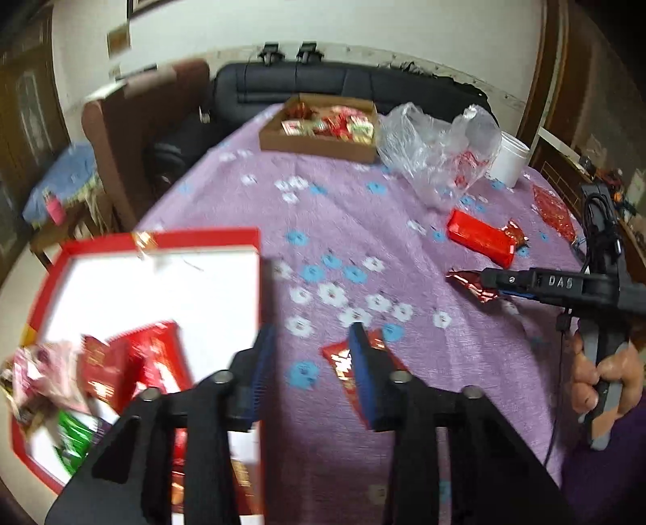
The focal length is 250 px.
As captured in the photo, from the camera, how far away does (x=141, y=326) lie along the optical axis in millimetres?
173

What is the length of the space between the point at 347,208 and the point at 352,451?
0.257m

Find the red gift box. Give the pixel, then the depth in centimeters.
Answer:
(158, 291), 19.7 centimeters

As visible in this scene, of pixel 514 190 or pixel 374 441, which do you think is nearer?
pixel 374 441

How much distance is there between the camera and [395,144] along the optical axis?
0.307m

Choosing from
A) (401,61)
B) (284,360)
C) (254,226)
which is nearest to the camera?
(284,360)

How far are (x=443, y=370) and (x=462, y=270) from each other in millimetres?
107

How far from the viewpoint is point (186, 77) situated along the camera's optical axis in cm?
106.5

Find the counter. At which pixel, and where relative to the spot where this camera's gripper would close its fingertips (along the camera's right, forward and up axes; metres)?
(331,210), offset (0.025, 0.163, 0.100)

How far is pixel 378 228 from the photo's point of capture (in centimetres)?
27.7

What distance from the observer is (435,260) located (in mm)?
250

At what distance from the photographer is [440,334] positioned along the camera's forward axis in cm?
19.5

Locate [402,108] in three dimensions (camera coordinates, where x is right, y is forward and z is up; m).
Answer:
(0.140, 0.309, 0.240)

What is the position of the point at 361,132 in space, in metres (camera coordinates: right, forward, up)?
(0.102, 0.445, 0.267)

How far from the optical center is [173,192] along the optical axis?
0.992 ft

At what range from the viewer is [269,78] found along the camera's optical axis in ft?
3.716

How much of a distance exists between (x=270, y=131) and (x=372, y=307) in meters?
0.375

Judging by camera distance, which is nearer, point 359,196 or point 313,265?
point 313,265

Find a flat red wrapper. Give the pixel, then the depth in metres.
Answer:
(343, 364), 0.177 metres

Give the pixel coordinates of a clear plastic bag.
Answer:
[436, 145]

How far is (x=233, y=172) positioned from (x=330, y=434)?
0.341 m

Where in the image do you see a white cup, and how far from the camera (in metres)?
[510, 156], 0.351 metres
